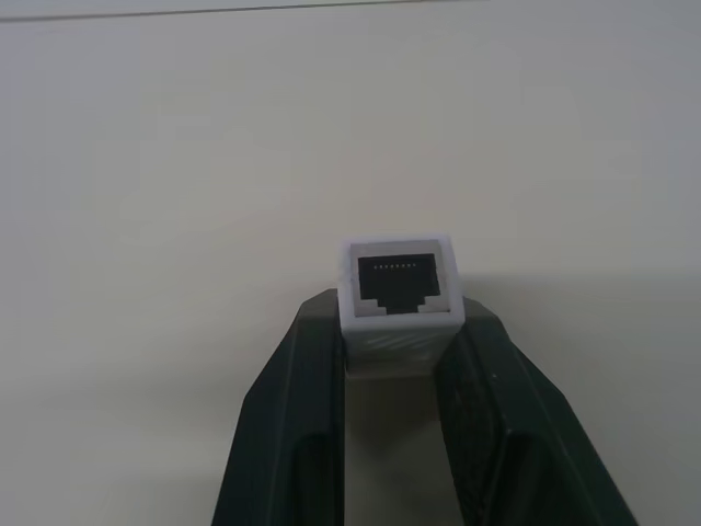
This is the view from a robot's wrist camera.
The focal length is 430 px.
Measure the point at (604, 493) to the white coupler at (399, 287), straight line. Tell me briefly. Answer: Around 4.0 cm.
